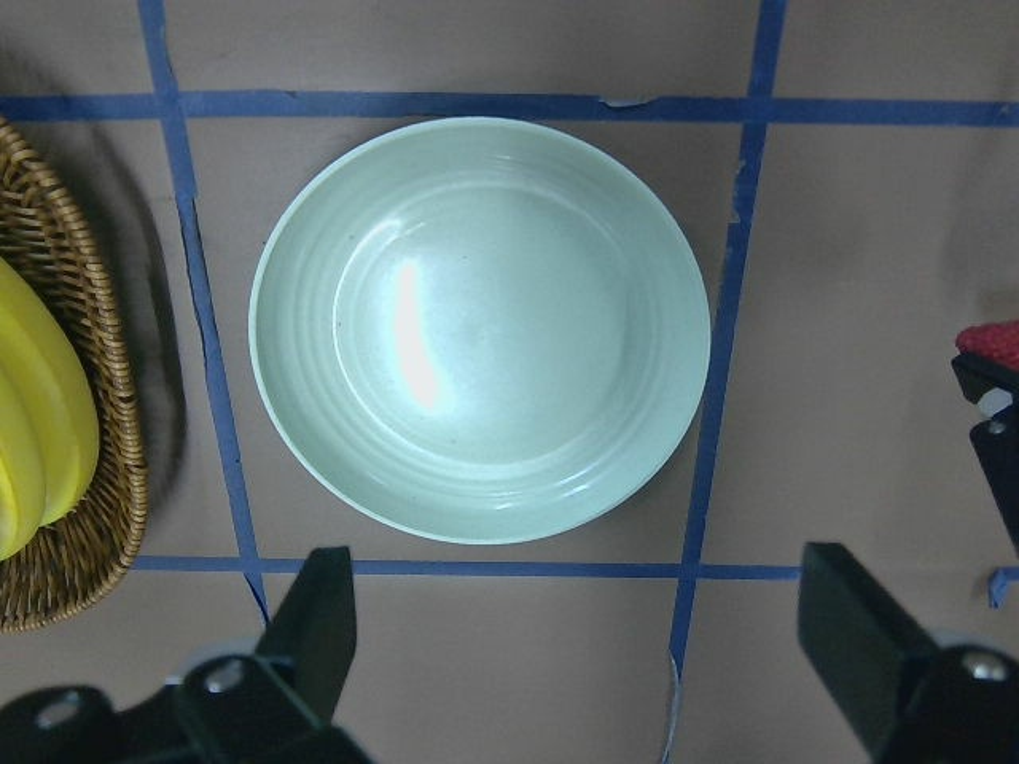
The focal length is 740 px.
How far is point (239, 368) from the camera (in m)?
0.35
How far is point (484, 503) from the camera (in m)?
0.36
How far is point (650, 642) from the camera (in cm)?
42.3
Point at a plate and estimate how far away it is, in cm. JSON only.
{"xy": [480, 327], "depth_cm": 33.2}
